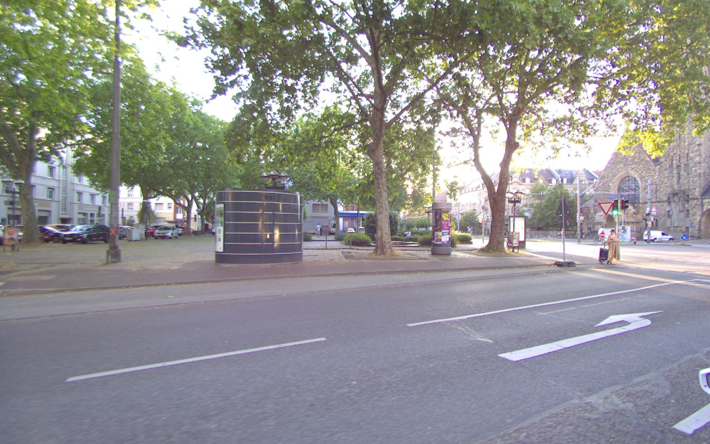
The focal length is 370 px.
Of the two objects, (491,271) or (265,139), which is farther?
(265,139)

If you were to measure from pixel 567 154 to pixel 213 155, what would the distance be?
3973 centimetres

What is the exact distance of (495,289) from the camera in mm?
9348

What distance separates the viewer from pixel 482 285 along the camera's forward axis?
1013 cm

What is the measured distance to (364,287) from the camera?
10.0m

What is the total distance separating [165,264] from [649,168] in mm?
81115

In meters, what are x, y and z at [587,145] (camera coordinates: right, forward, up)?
(14.72, 23.44, 4.68)

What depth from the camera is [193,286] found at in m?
9.99

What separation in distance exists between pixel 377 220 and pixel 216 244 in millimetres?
8182

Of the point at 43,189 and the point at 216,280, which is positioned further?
the point at 43,189

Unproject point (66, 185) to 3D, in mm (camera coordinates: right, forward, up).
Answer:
(-44521, 57587, 5446)

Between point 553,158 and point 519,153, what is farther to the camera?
point 519,153

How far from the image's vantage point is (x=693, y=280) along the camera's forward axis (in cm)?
1041

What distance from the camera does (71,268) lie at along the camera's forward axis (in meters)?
11.8

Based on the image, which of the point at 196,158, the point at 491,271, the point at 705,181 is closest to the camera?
the point at 491,271

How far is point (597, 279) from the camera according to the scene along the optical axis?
11.1 m

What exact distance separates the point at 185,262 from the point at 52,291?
16.5 ft

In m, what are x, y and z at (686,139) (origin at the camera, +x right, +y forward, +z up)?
(54.22, 60.38, 12.91)

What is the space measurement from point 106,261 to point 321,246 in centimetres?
1160

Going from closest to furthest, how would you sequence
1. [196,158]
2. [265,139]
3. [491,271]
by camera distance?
[491,271], [265,139], [196,158]

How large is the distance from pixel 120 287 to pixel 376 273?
756 centimetres

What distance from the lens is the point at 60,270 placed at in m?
11.4

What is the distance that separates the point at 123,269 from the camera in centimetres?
1187
